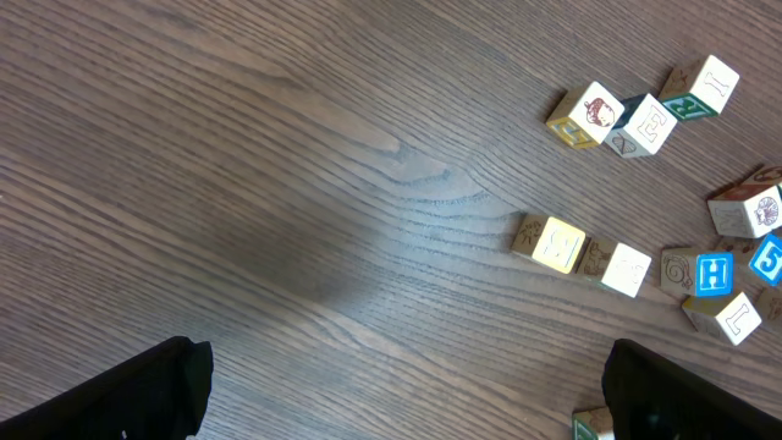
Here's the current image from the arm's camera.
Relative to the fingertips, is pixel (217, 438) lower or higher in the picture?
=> In the picture, pixel (217, 438) appears lower than the fingertips.
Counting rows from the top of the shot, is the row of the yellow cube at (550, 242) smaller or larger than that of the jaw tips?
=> The row number is smaller for the yellow cube at (550, 242).
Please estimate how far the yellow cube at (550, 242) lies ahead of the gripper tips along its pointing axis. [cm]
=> 15.8 cm ahead.
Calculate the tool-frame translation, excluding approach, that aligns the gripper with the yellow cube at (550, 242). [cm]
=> It's 10.4 cm to the right and 5.5 cm down in the gripper's frame.
